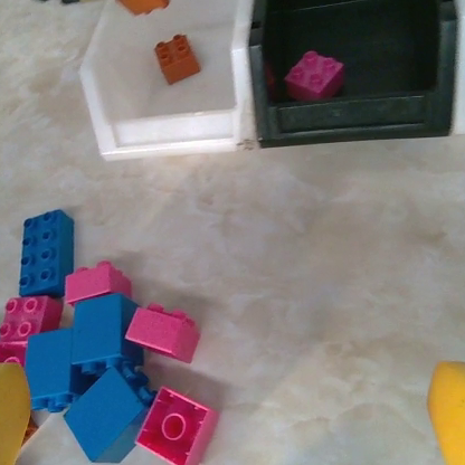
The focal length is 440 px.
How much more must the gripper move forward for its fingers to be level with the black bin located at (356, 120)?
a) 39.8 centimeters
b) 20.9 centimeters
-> b)
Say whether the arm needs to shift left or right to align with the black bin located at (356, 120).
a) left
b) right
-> b)
